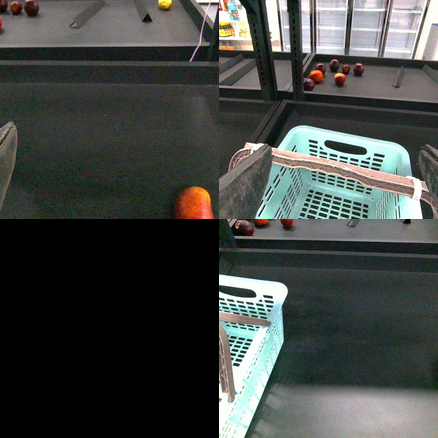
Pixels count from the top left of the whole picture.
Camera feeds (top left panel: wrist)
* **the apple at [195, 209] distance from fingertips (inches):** 15.9
